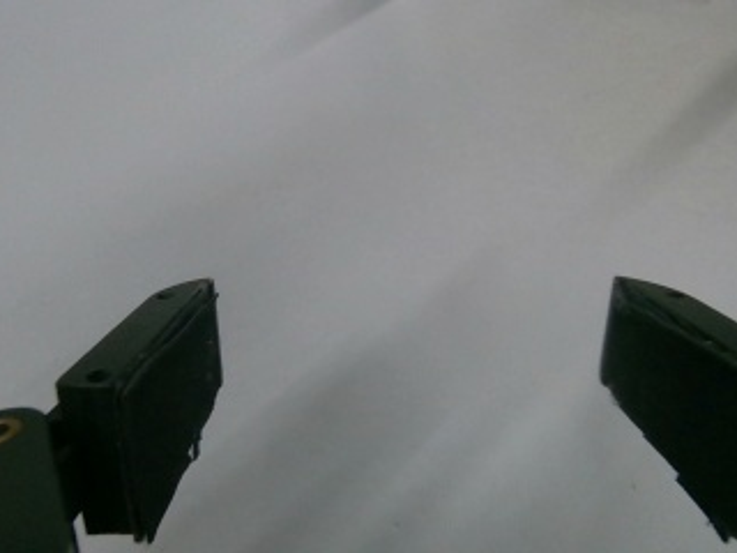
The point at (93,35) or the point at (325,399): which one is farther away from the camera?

Of the point at (93,35) and the point at (325,399), the one with the larger depth is the point at (93,35).

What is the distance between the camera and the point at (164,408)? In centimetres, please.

The distance between the lens and the point at (164,408) is 7.3 centimeters.

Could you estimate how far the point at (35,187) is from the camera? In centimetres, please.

The range from the camera to the point at (35,187) is 17.1 centimeters.

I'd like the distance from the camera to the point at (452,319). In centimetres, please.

The depth of the point at (452,319) is 15.0 centimeters.

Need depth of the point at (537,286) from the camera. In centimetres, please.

From the viewpoint of this photo, the point at (537,286) is 15.6 centimeters away.

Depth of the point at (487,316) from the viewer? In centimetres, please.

The point at (487,316) has a depth from the camera of 15.1 centimeters.

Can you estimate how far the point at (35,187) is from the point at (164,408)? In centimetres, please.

distance from the point at (164,408) to the point at (35,187) is roughly 13.9 centimeters

